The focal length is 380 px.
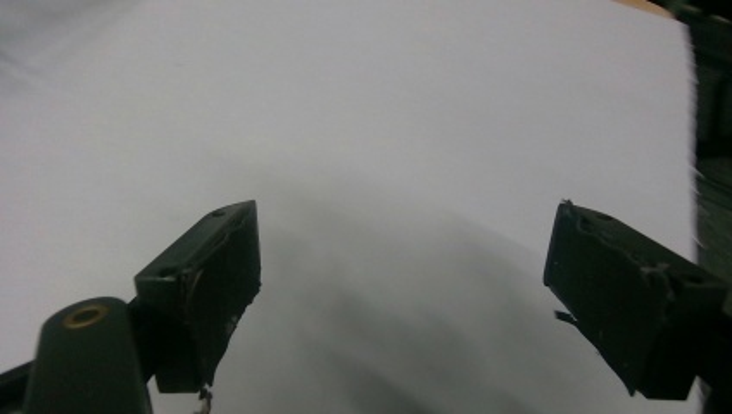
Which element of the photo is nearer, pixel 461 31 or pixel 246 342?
pixel 246 342

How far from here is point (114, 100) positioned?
0.163 meters

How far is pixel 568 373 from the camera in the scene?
4.76 inches

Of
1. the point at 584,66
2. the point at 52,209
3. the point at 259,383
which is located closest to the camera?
the point at 259,383

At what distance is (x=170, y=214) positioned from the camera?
0.136 m

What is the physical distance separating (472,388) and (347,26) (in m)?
0.194

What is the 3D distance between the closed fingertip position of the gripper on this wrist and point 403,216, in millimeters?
35

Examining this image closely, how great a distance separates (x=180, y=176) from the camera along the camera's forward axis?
145 millimetres

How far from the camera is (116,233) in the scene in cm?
13.0

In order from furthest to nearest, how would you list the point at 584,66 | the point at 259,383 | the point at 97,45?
1. the point at 584,66
2. the point at 97,45
3. the point at 259,383

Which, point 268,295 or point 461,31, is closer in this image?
point 268,295

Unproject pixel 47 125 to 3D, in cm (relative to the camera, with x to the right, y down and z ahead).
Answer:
(-13.0, -3.3, 15.2)

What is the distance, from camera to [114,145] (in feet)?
0.492

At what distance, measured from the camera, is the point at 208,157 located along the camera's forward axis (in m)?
0.152

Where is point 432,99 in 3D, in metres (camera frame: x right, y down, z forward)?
(0.033, -0.054, 0.187)

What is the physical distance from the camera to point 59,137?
5.88 inches

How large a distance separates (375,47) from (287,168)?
0.097m

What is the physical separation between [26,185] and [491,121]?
0.636 ft

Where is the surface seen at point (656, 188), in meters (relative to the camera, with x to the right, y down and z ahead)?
(0.133, -0.008, 0.170)

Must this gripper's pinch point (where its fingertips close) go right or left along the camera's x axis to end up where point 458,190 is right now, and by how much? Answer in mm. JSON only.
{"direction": "right", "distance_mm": 30}

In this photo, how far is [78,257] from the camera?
0.406 feet

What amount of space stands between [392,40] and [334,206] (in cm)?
11.8

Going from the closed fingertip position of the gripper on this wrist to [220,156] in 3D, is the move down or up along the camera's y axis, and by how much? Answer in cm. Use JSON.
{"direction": "up", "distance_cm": 2.7}

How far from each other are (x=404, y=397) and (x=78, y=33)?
0.726ft

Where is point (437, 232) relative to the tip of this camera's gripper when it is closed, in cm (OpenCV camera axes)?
(1.9, 0.3, 3.2)

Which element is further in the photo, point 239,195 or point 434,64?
point 434,64

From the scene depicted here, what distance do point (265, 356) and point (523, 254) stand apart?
3.93 inches
